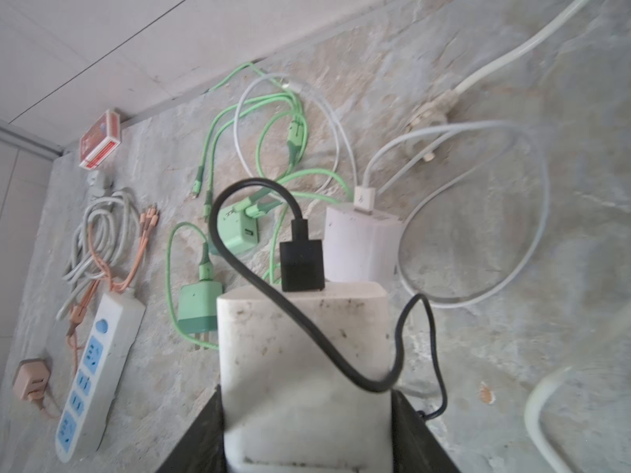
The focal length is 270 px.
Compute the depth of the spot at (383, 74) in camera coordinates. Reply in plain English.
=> That's 25.2 centimeters.
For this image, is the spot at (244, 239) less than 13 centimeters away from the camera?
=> No.
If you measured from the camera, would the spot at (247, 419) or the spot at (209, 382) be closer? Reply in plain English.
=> The spot at (247, 419) is nearer.
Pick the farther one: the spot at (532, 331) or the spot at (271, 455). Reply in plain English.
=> The spot at (532, 331) is farther.
